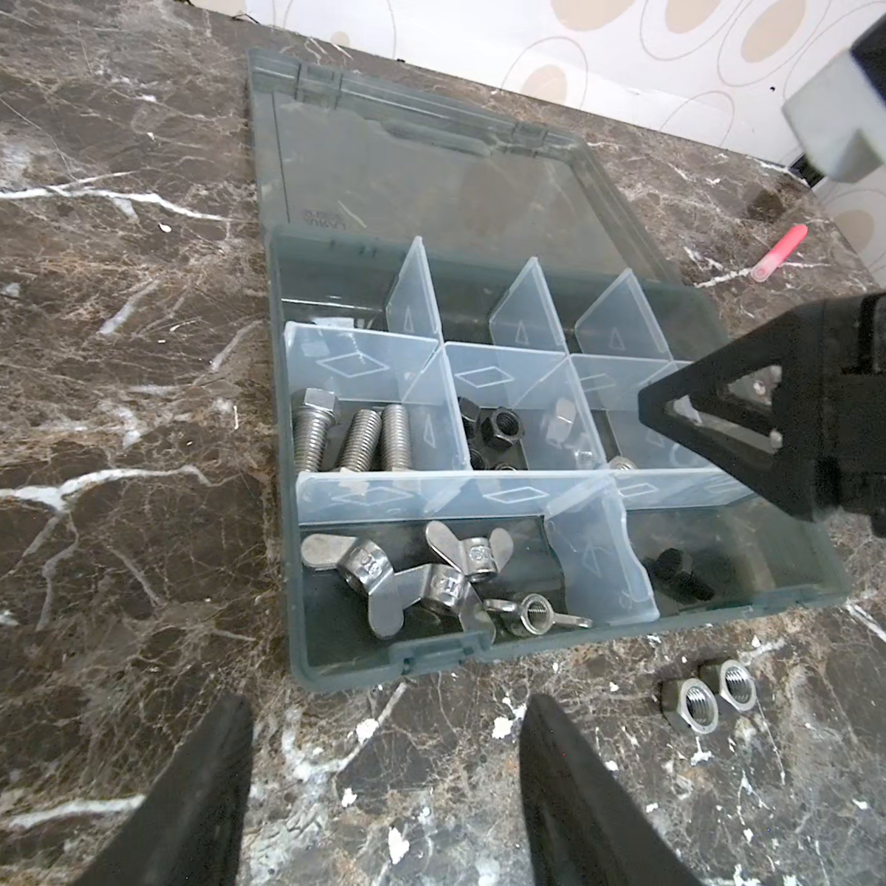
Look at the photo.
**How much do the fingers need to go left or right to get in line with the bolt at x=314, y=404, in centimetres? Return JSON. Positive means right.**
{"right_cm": -3.1}

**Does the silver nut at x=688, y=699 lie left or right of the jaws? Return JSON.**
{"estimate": "right"}

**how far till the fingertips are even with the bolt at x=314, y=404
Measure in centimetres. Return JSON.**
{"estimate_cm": 15.6}

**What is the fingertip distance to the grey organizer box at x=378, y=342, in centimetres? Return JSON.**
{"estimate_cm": 16.3}

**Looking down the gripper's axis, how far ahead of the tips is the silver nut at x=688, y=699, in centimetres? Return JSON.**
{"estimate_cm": 11.0}

